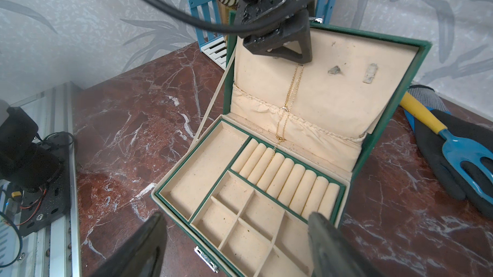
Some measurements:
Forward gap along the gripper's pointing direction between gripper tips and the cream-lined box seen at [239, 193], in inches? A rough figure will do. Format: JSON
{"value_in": 5}
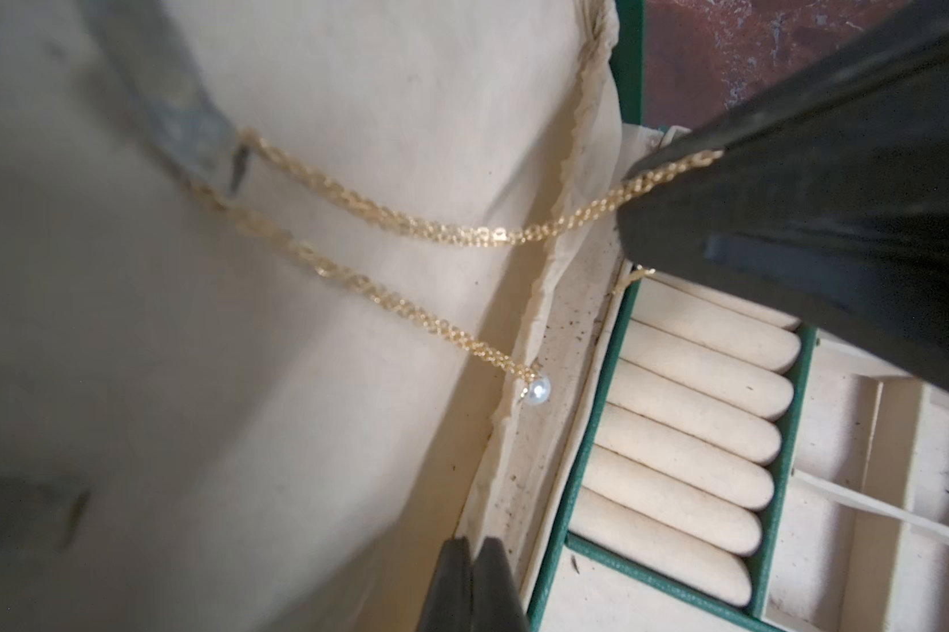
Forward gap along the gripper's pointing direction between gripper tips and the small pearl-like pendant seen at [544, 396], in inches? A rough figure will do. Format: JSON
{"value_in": 2}
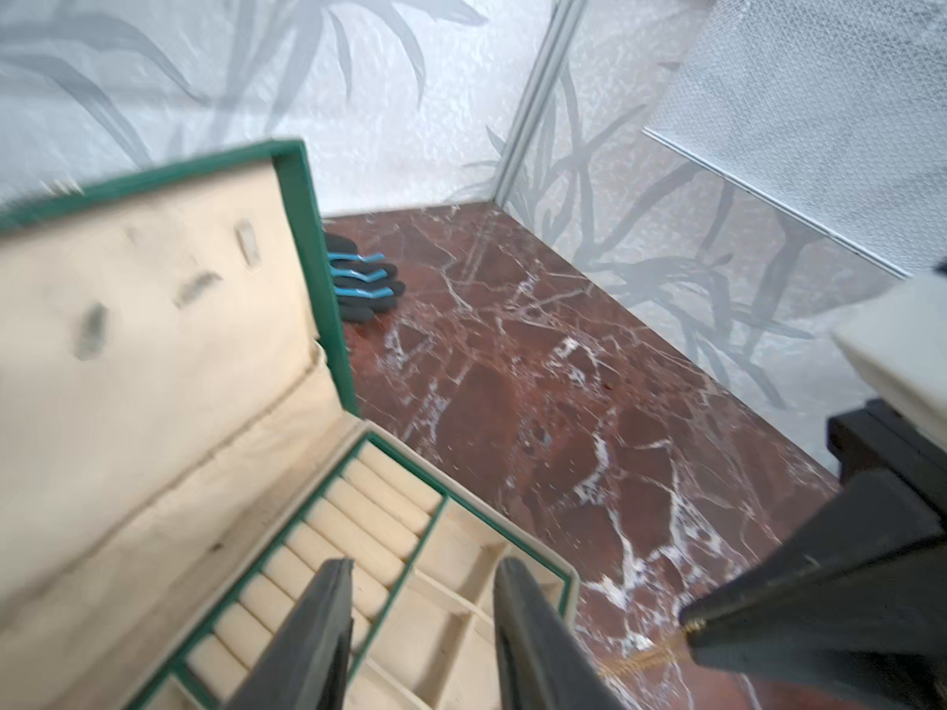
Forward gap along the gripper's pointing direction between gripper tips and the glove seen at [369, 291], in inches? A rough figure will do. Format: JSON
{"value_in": 14}
